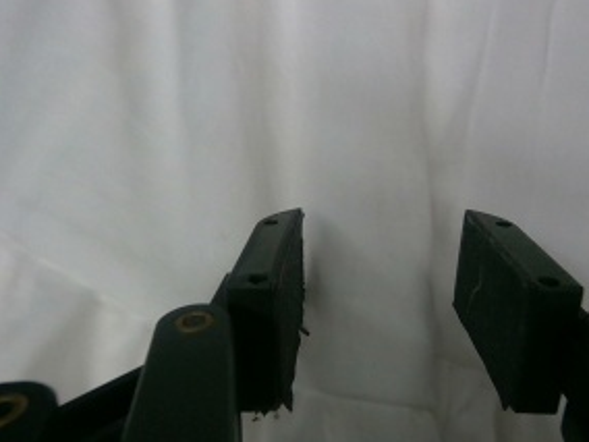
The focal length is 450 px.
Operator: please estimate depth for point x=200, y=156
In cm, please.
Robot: ~15.8 centimetres
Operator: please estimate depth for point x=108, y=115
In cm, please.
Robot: ~17.2 centimetres
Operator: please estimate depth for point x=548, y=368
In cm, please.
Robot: ~7.0 centimetres
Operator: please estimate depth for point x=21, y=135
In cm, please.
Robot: ~17.8 centimetres
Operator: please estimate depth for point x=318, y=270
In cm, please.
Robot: ~13.4 centimetres
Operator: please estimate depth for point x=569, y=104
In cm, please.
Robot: ~13.6 centimetres
